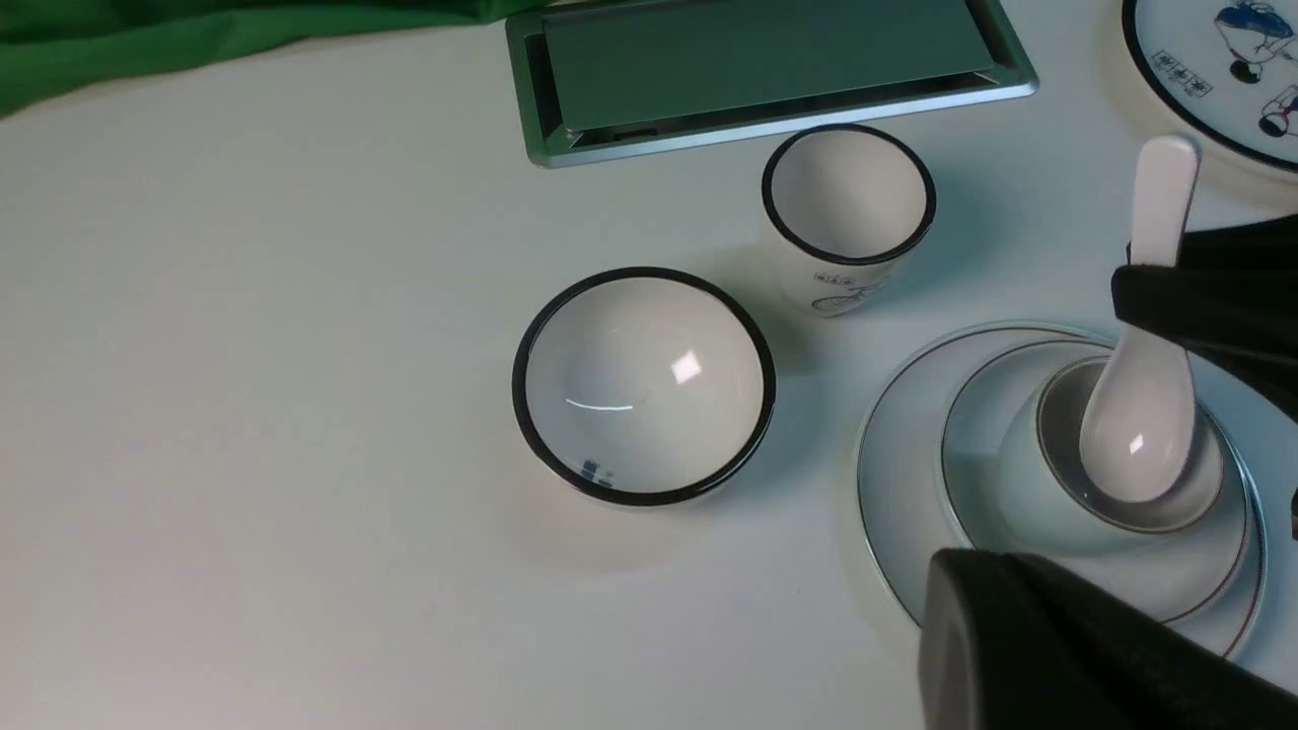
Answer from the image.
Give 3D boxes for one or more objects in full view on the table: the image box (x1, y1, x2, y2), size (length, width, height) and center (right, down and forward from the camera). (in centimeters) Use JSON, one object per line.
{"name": "white cup with black rim", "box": [991, 357, 1228, 556], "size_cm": [7.3, 6.1, 9.3], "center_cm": [17.5, 5.2, 38.1]}
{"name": "white bowl with black rim", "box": [512, 267, 776, 507], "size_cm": [10.9, 10.9, 5.4], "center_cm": [-0.2, 1.8, 42.0]}
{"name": "white cup with black rim", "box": [762, 124, 936, 316], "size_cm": [7.6, 7.6, 7.8], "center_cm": [8.9, -5.9, 44.6]}

